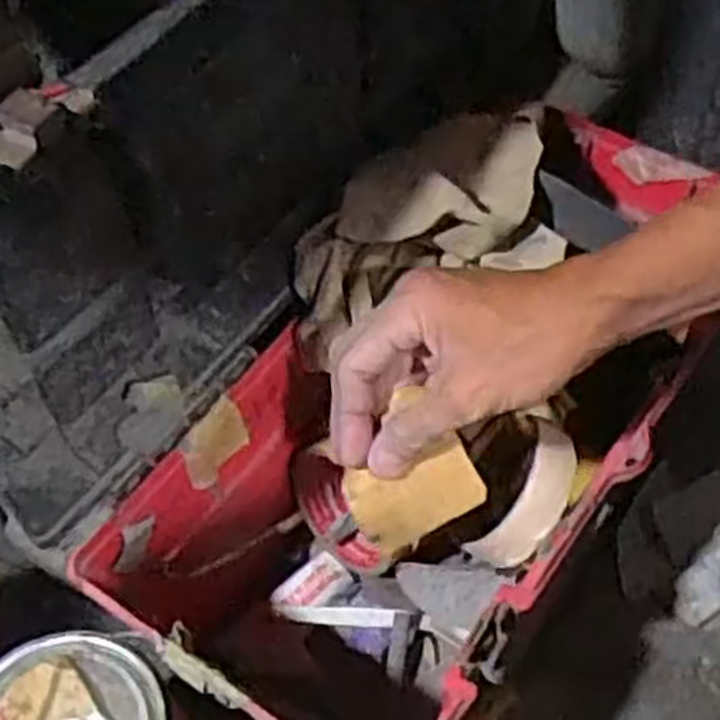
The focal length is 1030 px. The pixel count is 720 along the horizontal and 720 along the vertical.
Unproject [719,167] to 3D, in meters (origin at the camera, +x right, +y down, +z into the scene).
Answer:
(0.218, -0.117, 0.622)

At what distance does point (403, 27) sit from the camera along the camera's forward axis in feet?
1.876

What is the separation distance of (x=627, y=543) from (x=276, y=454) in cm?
23.8

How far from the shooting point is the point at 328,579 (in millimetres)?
637

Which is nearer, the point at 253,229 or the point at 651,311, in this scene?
the point at 651,311

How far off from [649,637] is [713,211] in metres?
0.326

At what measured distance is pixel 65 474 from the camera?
0.516 metres

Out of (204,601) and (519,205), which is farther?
(204,601)

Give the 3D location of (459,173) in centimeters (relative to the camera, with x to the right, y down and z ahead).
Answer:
(5.9, -11.1, 61.3)

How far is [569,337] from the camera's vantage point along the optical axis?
1.462ft

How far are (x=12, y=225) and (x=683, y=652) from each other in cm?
46.8

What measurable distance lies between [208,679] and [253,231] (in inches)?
9.09

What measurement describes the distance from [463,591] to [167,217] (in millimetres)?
288

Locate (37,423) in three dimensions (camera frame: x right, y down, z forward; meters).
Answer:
(-0.157, 0.031, 0.508)

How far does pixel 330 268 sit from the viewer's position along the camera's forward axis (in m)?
0.569

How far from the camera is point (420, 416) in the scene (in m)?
0.477

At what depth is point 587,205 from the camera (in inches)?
22.43

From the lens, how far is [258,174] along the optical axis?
532 millimetres

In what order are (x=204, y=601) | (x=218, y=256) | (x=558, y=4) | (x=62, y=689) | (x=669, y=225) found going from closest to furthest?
(x=669, y=225) < (x=62, y=689) < (x=218, y=256) < (x=204, y=601) < (x=558, y=4)

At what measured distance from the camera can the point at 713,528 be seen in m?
0.675

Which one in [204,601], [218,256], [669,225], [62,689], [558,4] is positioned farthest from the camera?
[558,4]

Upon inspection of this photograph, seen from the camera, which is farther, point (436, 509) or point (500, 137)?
point (500, 137)

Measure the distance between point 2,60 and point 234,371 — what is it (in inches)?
8.37
